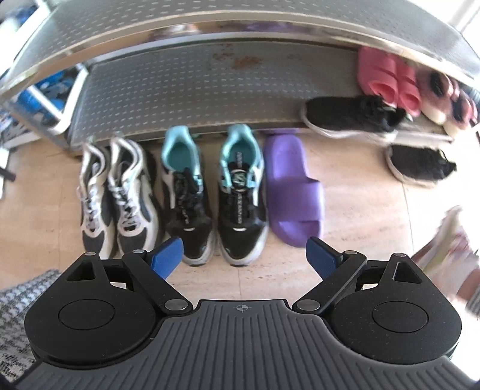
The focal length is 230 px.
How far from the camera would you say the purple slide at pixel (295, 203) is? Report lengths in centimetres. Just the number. 39.6
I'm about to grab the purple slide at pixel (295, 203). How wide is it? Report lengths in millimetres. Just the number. 109
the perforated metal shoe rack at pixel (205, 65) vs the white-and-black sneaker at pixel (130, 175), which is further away perforated metal shoe rack
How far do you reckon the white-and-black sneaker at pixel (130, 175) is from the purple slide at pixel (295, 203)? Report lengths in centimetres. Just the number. 30.0
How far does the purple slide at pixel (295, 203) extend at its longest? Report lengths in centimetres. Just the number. 23.6
